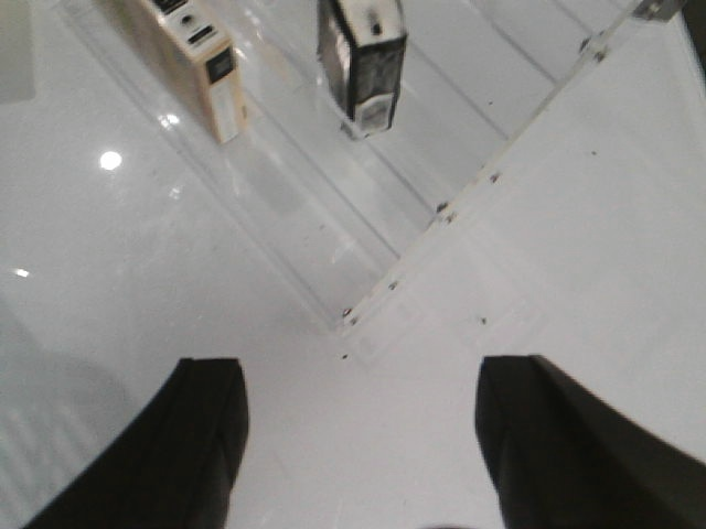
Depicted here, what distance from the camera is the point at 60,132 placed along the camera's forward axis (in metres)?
0.351

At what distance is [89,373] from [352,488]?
0.161 metres

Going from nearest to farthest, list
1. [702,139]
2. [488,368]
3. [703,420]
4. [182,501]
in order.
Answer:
[182,501] → [488,368] → [703,420] → [702,139]

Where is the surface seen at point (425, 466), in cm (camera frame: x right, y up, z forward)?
(4.3, -12.1, 30.8)

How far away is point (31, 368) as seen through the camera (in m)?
0.307

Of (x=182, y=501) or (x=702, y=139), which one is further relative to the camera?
(x=702, y=139)

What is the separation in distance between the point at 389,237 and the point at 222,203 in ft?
0.357

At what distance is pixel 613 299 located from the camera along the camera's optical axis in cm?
34.6

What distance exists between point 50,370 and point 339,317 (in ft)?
0.543

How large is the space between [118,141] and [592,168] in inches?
12.43

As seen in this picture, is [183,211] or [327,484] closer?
[327,484]

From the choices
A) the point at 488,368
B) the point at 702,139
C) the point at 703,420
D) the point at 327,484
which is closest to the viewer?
the point at 488,368

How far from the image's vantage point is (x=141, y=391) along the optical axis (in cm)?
30.8

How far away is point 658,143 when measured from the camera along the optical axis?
38.4 cm

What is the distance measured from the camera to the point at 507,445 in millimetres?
91

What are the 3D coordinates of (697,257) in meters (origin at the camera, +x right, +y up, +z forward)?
(0.228, -0.004, 0.360)

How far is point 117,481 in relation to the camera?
0.077 meters

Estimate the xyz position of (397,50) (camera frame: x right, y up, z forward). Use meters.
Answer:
(0.019, 0.081, 0.220)

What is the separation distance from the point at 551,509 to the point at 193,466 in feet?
0.164

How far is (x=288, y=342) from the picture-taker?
323 mm

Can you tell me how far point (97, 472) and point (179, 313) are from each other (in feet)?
0.829

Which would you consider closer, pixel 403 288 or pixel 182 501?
pixel 182 501

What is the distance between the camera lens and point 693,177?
1.240ft
